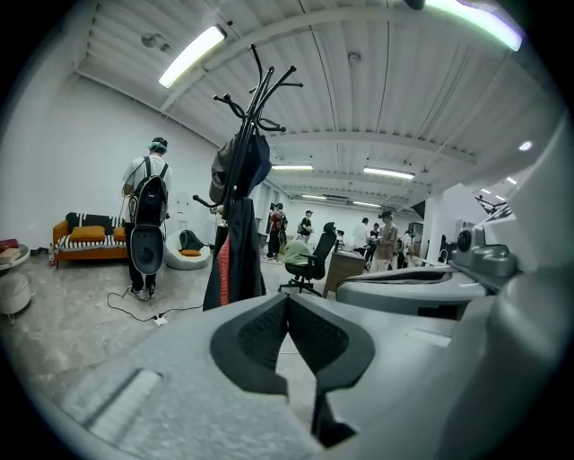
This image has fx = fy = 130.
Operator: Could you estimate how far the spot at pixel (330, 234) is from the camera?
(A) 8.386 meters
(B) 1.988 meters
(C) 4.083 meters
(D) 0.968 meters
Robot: B
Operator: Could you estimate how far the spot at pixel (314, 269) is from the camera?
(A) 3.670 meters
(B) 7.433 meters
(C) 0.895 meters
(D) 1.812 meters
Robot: D
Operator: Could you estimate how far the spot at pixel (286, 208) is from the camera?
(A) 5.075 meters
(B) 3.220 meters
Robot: A
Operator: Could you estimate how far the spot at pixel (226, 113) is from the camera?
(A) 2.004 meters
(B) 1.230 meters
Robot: A
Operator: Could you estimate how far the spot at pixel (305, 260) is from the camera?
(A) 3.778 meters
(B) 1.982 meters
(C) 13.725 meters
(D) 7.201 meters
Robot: B
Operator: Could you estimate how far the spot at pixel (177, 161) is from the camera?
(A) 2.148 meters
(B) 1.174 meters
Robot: A
